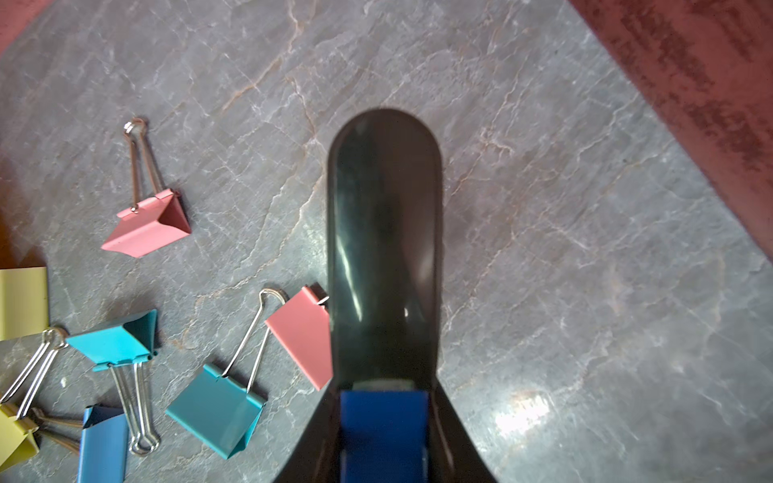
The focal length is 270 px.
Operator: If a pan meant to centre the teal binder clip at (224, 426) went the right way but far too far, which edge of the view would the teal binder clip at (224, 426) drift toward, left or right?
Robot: right
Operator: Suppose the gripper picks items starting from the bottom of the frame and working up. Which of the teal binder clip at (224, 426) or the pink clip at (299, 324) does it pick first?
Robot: the teal binder clip
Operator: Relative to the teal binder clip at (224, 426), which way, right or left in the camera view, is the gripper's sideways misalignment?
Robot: right
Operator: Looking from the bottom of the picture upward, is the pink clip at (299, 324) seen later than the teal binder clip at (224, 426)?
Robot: yes
